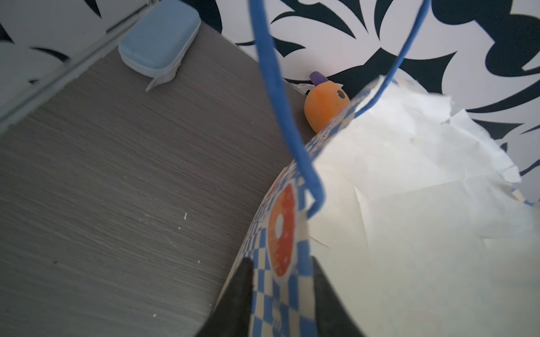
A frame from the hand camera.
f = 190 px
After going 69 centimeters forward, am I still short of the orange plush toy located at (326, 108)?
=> no
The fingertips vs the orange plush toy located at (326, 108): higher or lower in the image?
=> lower
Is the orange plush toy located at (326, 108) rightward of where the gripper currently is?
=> yes
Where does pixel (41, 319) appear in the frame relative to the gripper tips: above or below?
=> below
